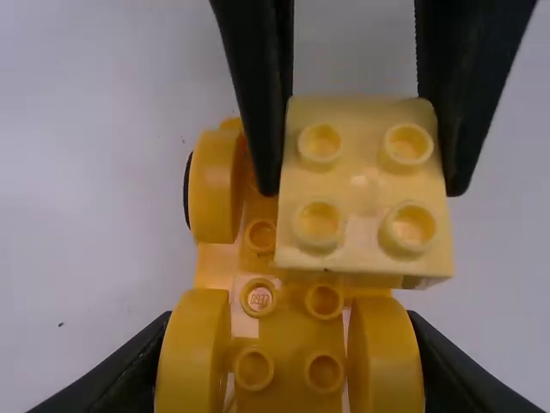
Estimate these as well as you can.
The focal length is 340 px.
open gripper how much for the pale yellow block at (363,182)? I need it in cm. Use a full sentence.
For the pale yellow block at (363,182), the width is 3.2cm.
